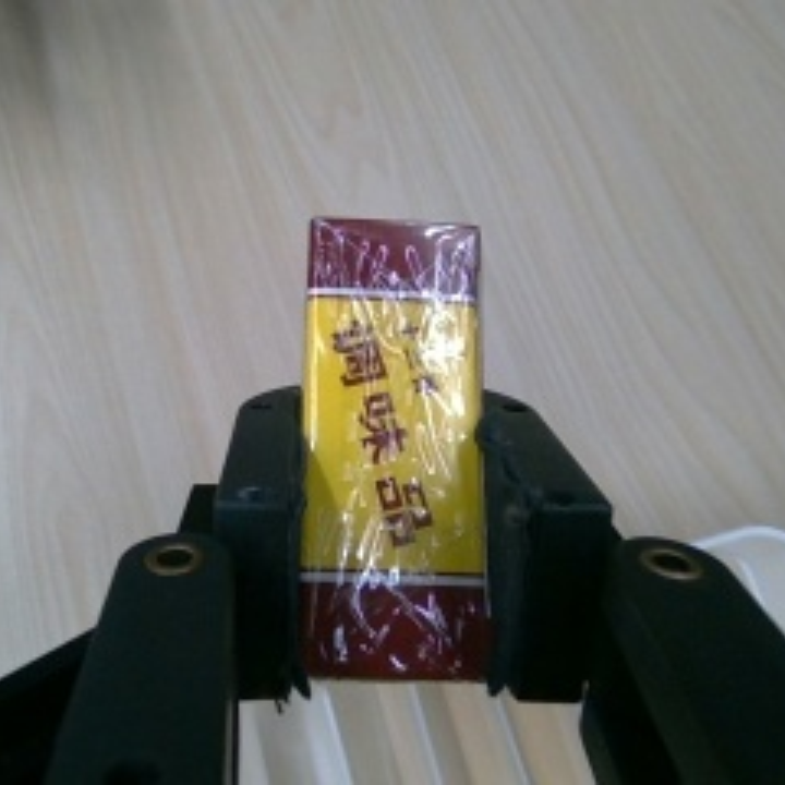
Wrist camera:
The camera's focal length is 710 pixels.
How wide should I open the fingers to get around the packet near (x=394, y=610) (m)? Around 0.022 m across.
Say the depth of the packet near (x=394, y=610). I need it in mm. It's roughly 88 mm from the lens.
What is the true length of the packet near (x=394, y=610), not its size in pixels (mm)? around 65 mm
